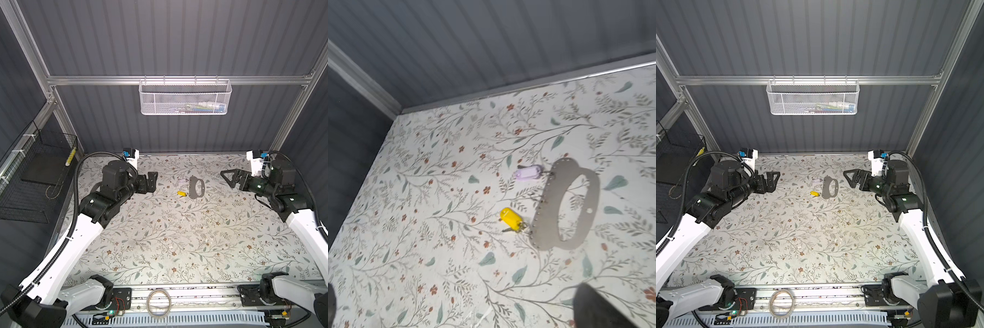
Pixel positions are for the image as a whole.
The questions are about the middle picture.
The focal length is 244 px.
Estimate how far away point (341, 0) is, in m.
0.596
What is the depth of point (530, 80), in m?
0.561
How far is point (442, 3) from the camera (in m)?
0.504
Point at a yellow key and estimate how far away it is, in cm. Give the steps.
Location: (511, 218)
Edges: (502, 210), (523, 230)
Apparent size = sqrt((523 - 502)^2 + (230 - 210)^2) = 29 px
Physical size: about 4.7 cm
Depth = focal length * physical size / apparent size = 244 * 4.7 / 29 = 39.5 cm
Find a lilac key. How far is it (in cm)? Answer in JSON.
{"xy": [528, 173], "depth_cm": 44.4}
